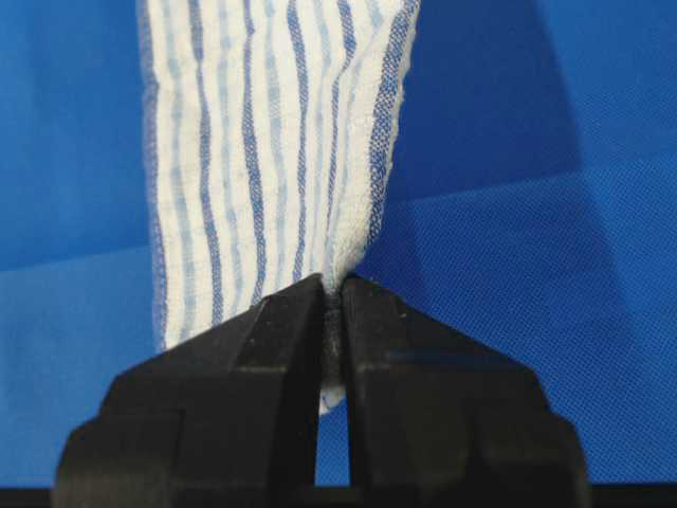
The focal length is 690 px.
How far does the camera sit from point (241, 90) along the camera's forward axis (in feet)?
0.834

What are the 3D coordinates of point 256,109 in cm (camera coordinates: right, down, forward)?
(-2.8, -5.6, 24.9)

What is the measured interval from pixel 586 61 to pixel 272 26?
0.121 meters

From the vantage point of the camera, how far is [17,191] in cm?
28.5

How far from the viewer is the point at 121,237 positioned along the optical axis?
0.888ft

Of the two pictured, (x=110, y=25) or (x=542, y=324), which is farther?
(x=110, y=25)

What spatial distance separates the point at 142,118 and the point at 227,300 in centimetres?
9.3

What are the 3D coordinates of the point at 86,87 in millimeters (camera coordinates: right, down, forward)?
(-105, -75, 291)

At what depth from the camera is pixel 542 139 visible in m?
0.259

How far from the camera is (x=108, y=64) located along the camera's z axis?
292 millimetres

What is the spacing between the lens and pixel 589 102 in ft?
0.854

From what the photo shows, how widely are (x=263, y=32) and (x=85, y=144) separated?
9.0 centimetres

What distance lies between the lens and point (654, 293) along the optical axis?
236mm

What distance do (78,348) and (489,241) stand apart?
0.521 ft

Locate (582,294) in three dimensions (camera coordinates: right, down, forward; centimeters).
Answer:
(8.7, 1.1, 24.0)

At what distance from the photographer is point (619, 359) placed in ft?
0.761

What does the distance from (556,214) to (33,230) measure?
0.674ft

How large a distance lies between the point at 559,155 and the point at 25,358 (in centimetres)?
21.6

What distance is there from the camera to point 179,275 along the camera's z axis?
0.253m
